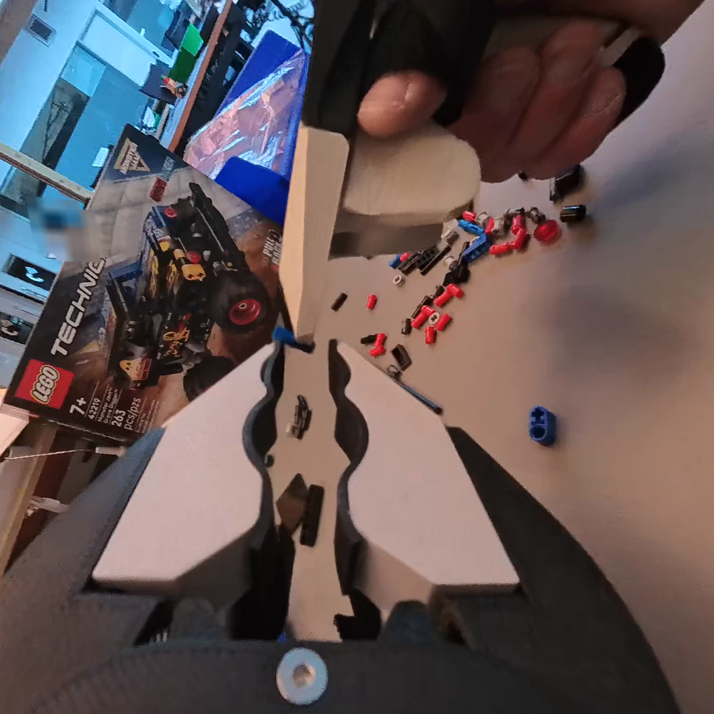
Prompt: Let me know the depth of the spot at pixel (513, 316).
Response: Roughly 8.8 inches.

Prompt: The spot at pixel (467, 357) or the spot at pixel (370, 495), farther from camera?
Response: The spot at pixel (467, 357).

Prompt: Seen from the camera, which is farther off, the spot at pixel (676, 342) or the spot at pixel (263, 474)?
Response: The spot at pixel (676, 342).

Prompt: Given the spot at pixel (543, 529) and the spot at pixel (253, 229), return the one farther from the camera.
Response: The spot at pixel (253, 229).

